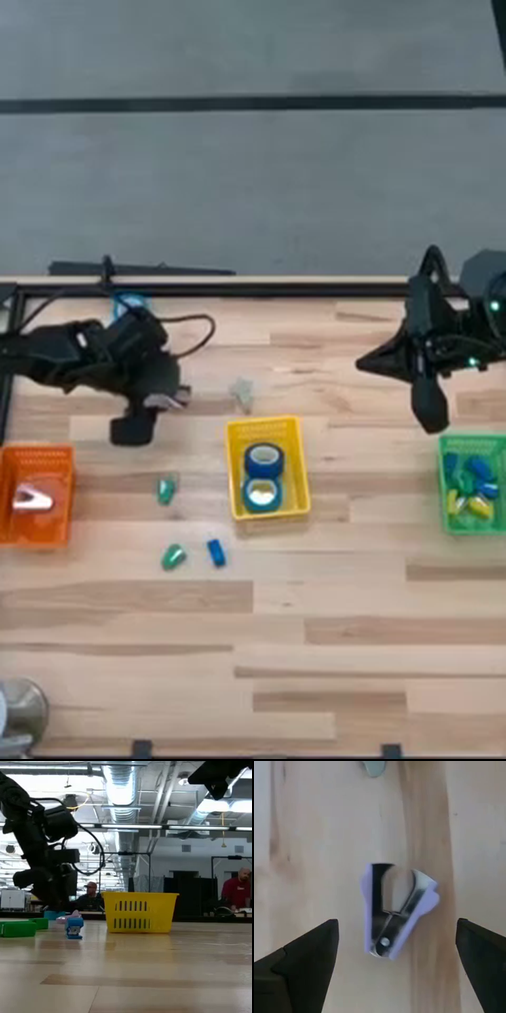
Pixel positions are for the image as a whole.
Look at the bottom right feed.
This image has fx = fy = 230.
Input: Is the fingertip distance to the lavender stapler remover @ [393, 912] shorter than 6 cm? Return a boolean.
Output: true
